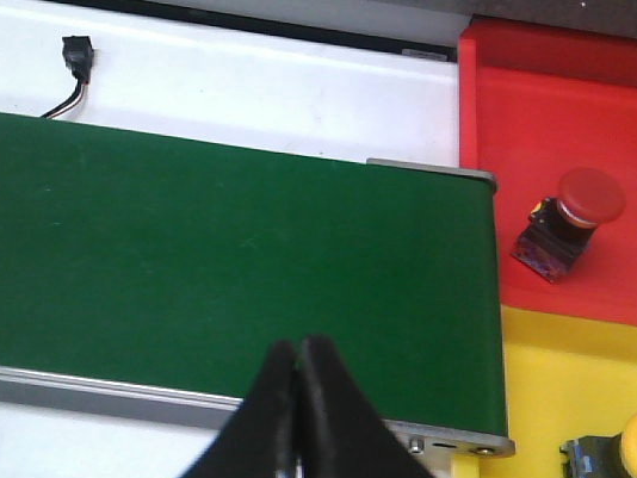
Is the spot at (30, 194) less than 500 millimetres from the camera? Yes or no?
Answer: yes
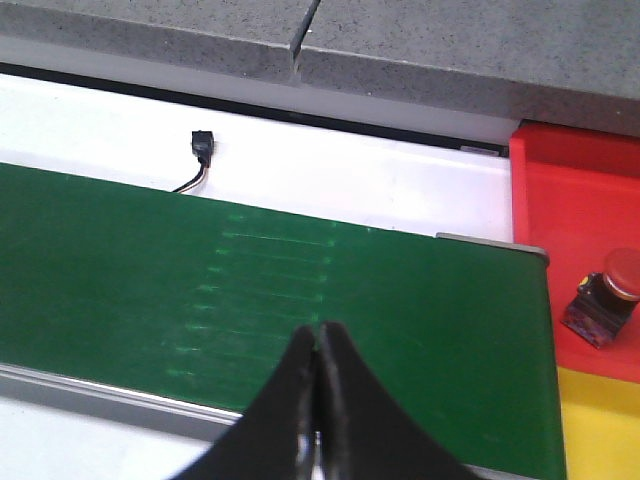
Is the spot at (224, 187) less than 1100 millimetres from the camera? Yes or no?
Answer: yes
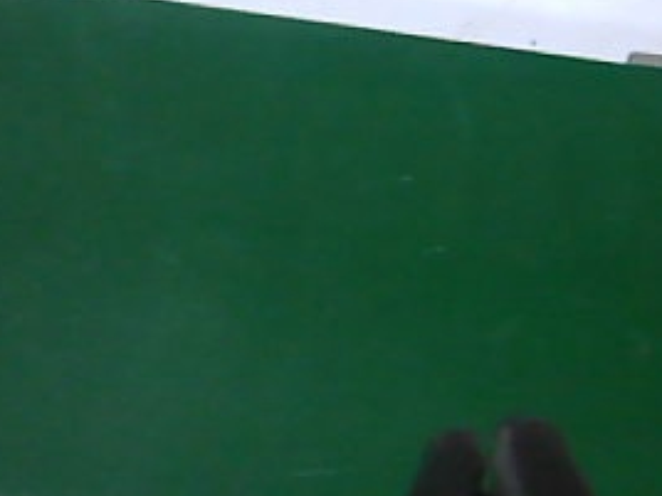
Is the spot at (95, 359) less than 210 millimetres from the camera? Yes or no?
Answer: no
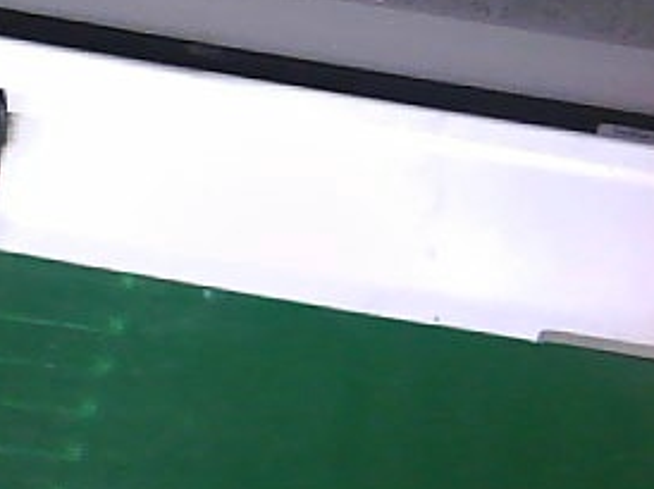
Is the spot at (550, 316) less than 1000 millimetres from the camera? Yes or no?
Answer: yes
